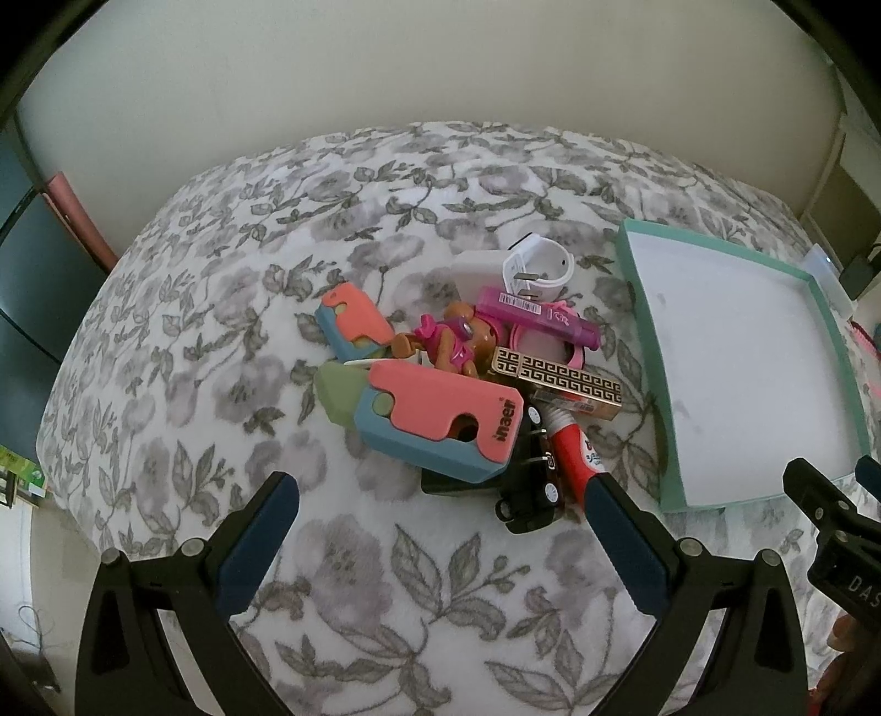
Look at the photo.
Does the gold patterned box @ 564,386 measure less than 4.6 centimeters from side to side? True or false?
True.
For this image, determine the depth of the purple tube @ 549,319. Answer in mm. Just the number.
194
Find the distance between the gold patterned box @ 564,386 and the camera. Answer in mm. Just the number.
177
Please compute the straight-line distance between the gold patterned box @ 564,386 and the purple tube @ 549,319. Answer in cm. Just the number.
4
